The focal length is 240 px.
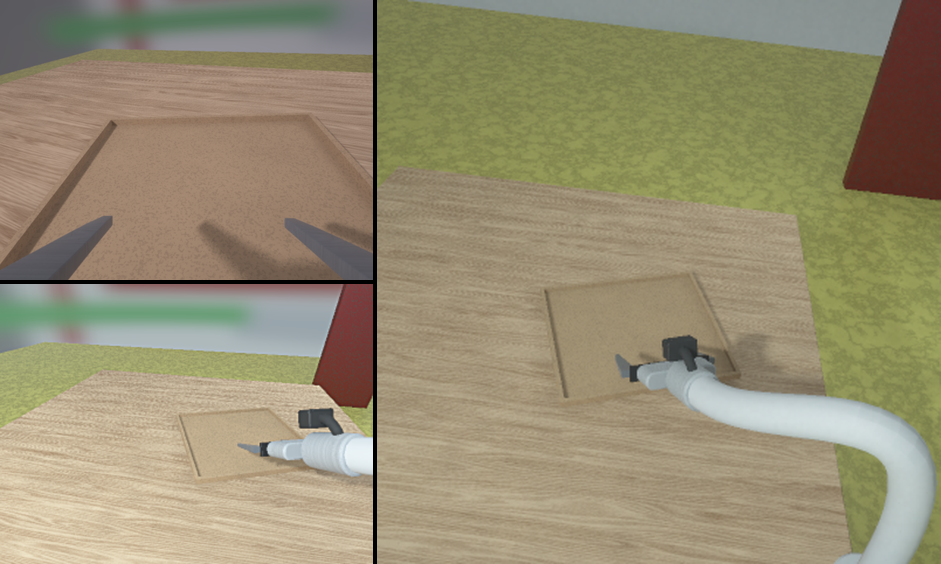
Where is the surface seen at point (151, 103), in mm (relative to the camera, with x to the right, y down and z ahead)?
(-66, -70, 467)

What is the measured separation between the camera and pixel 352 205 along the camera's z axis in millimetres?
214

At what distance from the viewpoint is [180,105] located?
0.448 metres

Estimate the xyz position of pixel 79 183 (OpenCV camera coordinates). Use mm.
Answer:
(-116, 47, 265)

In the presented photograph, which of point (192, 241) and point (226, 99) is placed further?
point (226, 99)

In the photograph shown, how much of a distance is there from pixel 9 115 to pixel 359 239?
21.87 inches

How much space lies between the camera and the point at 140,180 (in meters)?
0.264

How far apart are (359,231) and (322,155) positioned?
0.108m

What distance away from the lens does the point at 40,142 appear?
358 millimetres

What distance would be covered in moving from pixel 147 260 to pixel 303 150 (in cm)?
21.8

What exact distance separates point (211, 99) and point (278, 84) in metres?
0.164

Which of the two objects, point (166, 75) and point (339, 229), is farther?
point (166, 75)

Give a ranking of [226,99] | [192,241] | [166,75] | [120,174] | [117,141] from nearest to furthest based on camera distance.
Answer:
[192,241]
[120,174]
[117,141]
[226,99]
[166,75]

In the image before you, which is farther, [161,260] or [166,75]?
[166,75]

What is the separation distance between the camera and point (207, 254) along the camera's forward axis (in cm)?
18.3

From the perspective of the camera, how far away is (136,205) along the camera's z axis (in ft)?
0.756

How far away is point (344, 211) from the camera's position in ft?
0.689

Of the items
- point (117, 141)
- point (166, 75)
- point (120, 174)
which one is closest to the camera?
point (120, 174)

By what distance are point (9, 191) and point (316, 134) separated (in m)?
0.378

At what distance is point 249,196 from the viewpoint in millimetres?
231

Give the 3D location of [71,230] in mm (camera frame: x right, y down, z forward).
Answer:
(-100, 78, 210)

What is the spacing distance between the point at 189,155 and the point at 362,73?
494 mm

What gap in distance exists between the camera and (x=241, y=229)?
0.200m
